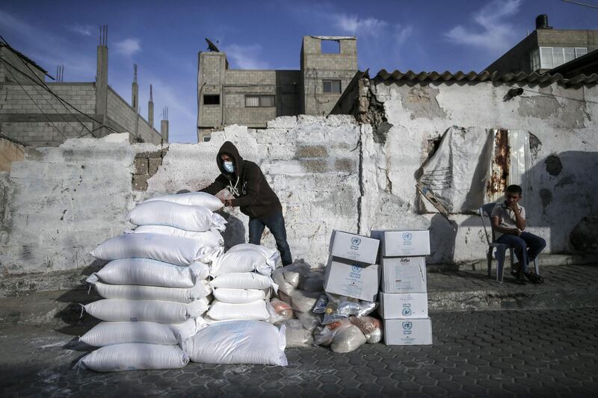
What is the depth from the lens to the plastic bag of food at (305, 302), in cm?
317.0
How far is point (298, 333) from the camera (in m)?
2.881
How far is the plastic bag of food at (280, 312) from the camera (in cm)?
318.0
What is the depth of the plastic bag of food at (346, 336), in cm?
276.4
